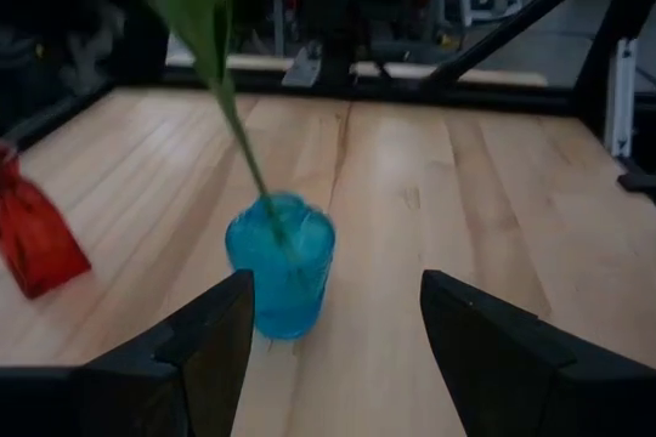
For this image, determine the depth of the vase @ (21, 219). A rough figure will do.
283 mm
what's the side-to-side gap from the fingers to the vase @ (21, 219)
A rough figure will do.
Left: 218 mm
